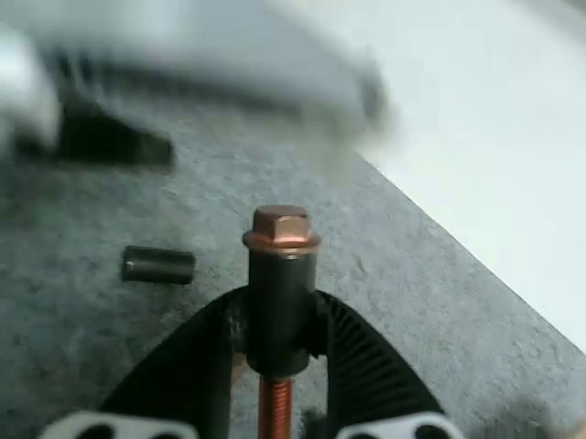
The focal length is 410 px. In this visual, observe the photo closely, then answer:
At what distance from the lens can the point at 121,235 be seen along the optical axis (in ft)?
0.72

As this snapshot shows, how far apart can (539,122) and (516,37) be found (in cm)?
7.5

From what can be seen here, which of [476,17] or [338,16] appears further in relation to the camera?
[338,16]

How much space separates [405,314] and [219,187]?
16.0 centimetres

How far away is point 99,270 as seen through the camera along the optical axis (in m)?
0.20

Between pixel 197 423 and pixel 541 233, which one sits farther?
pixel 541 233

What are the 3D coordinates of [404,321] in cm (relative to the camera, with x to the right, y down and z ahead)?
(7.1, 7.1, 29.1)

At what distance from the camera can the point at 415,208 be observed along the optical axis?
1.419ft

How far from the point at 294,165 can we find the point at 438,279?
0.16 meters

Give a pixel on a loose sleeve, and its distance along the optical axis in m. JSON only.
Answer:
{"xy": [157, 265], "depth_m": 0.204}

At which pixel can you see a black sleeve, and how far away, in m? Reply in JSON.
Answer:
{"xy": [279, 288], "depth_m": 0.109}

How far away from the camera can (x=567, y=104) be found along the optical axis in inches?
13.74

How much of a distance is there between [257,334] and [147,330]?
100mm

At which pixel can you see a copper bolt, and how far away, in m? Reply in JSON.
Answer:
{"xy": [281, 230], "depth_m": 0.110}

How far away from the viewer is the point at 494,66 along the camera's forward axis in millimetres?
371

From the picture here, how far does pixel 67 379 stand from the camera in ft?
0.53

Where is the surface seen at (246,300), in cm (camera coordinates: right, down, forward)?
(-1.6, 2.2, 11.4)

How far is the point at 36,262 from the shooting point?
18.5cm

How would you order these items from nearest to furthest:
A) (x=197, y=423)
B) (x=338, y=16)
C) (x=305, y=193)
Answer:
1. (x=197, y=423)
2. (x=305, y=193)
3. (x=338, y=16)

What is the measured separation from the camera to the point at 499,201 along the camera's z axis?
0.40 meters
